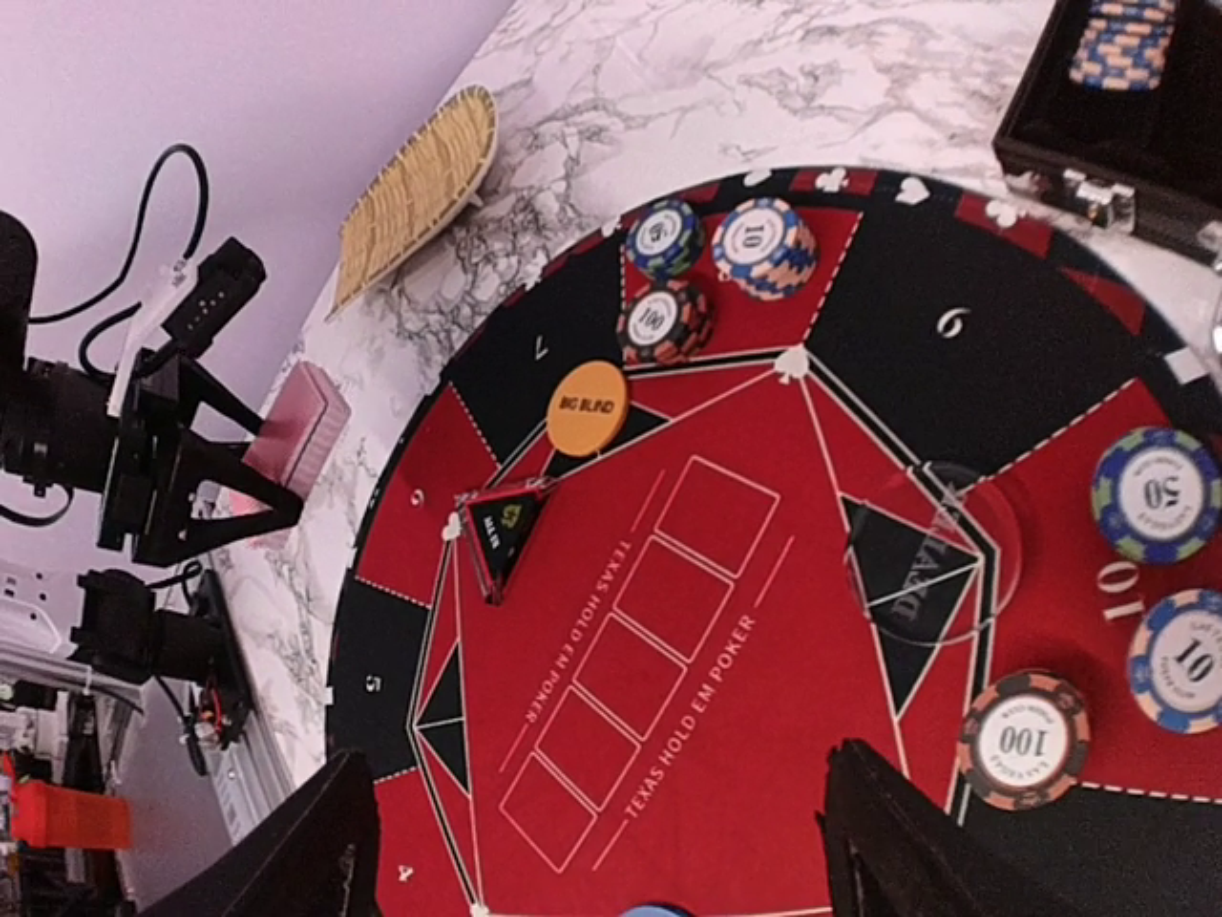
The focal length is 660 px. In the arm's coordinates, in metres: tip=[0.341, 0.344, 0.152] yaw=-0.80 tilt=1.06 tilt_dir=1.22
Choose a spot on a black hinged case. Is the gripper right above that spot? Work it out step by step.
Black hinged case: pixel (1131, 161)
Spot straight below the gripper: (854, 750)
Offset right in the image ≈ 0.150 m
Offset up in the image ≈ 0.163 m
Image right, in the arm's axes = (cos(yaw), sin(yaw)) = (cos(-0.80), sin(-0.80)) = (0.697, -0.717)
Image up, in the arm's axes = (-sin(yaw), cos(yaw)) = (0.717, 0.697)
Move = offset right × image right + offset up × image up = 0.150 × (0.697, -0.717) + 0.163 × (0.717, 0.697) = (0.221, 0.006) m
New position = tip + move = (0.341, 0.344) + (0.221, 0.006) = (0.562, 0.350) m
Length of the move = √(0.221² + 0.006²) = 0.221 m
Lined up (within 0.02 m)? 0.221 ≥ 0.02, so no
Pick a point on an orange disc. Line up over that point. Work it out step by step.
Orange disc: pixel (587, 409)
Spot straight below the gripper: (854, 750)
Offset right in the image ≈ -0.107 m
Offset up in the image ≈ 0.163 m
Image right, in the arm's axes = (cos(yaw), sin(yaw)) = (cos(-0.80), sin(-0.80)) = (0.697, -0.717)
Image up, in the arm's axes = (-sin(yaw), cos(yaw)) = (0.717, 0.697)
Move = offset right × image right + offset up × image up = -0.107 × (0.697, -0.717) + 0.163 × (0.717, 0.697) = (0.042, 0.190) m
New position = tip + move = (0.341, 0.344) + (0.042, 0.190) = (0.383, 0.534) m
Length of the move = √(0.042² + 0.190²) = 0.195 m
Already lined up (within 0.02 m)? 0.195 ≥ 0.02, so no
